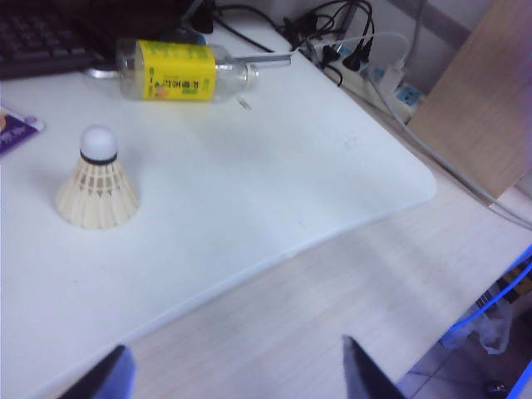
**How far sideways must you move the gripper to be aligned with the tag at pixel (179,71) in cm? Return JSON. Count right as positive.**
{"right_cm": -10.1}

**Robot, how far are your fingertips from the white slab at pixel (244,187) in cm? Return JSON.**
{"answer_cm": 32.0}

